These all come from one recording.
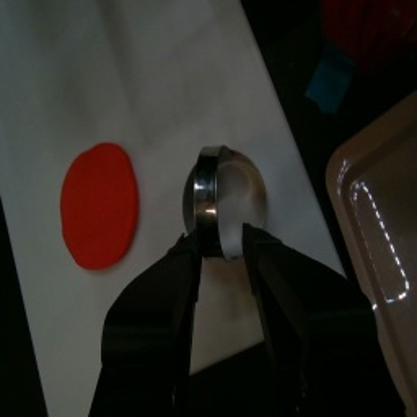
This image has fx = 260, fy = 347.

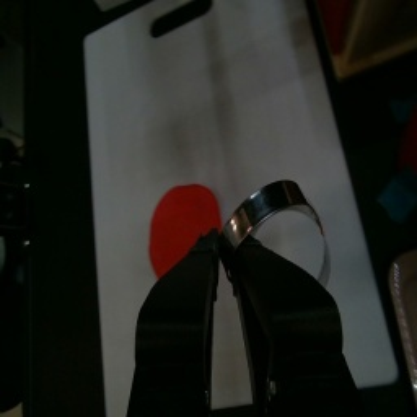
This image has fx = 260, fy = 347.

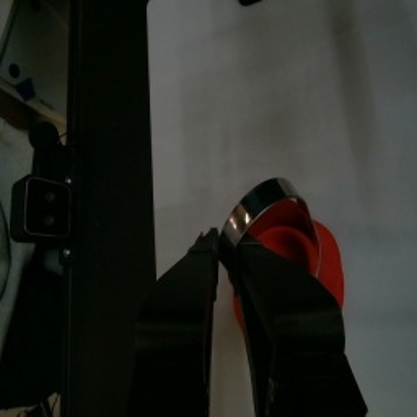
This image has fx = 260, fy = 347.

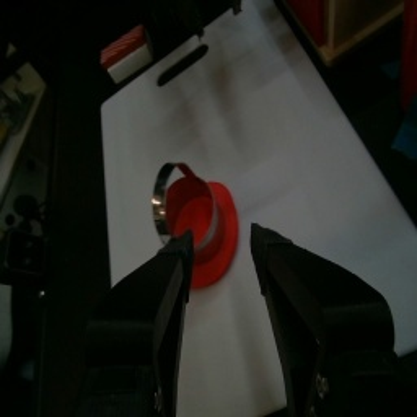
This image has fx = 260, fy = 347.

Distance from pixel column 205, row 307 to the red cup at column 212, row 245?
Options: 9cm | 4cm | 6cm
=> 4cm
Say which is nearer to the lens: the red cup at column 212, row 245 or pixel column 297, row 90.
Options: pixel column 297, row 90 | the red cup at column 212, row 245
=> the red cup at column 212, row 245
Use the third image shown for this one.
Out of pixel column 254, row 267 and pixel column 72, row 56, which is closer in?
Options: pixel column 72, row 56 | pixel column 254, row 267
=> pixel column 254, row 267
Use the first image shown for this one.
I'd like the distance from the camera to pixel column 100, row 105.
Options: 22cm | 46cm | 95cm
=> 22cm
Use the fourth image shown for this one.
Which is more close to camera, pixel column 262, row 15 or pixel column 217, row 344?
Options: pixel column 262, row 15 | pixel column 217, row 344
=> pixel column 217, row 344
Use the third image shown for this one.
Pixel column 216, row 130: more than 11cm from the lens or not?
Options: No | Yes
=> Yes
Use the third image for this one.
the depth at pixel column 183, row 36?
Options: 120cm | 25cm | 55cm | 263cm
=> 25cm
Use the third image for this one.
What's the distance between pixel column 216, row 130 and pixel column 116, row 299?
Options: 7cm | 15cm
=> 15cm
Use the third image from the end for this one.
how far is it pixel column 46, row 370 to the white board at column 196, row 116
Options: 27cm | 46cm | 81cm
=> 27cm
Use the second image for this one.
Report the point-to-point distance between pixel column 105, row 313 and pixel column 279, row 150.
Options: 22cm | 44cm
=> 22cm
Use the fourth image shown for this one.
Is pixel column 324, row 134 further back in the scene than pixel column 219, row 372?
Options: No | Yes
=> Yes
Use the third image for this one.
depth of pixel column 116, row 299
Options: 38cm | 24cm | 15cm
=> 24cm
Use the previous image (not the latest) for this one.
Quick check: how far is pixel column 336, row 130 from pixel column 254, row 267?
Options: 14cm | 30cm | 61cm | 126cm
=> 14cm
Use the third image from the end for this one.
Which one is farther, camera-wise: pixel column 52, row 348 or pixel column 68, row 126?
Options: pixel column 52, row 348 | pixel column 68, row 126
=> pixel column 68, row 126
